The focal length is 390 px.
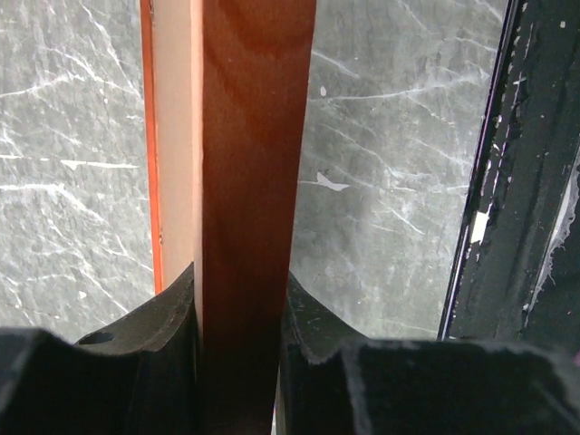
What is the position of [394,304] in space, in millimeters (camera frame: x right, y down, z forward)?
(106, 88, 407)

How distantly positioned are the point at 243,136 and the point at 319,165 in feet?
0.994

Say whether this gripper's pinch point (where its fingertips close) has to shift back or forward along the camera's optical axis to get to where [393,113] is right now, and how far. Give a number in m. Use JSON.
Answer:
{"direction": "forward", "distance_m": 0.197}

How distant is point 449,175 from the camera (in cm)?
35.4

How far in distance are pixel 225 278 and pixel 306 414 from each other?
0.120 feet

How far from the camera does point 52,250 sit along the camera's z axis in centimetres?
48.1

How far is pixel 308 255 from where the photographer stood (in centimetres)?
40.8

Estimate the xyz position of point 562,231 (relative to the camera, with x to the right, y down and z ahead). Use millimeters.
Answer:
(230, 12, 347)

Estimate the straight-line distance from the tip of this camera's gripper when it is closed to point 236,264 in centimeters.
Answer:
6.3

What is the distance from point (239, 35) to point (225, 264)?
46mm

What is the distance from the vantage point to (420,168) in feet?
1.172

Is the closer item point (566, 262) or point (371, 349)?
point (371, 349)

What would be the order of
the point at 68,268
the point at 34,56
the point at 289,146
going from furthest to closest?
the point at 68,268, the point at 34,56, the point at 289,146

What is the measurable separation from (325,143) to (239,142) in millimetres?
299

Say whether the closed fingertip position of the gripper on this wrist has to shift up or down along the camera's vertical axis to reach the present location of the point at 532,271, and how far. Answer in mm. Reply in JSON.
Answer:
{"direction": "down", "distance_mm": 30}

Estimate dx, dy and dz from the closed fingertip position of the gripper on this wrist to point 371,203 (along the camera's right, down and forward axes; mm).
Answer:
(94, -32, 229)

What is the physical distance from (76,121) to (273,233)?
1.355ft

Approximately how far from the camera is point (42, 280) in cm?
50.2

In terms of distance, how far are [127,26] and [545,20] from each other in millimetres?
352

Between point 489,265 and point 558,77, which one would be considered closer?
point 558,77

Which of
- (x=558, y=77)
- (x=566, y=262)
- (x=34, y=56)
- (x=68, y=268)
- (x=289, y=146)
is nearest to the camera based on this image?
(x=289, y=146)

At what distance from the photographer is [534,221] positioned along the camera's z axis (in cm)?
35.3

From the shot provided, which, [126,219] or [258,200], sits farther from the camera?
[126,219]

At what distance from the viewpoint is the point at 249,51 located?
0.218ft

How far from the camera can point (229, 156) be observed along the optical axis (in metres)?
0.074

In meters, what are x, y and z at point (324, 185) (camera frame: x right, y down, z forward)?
(0.033, -0.031, 0.379)

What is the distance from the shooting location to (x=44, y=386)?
3.6 centimetres
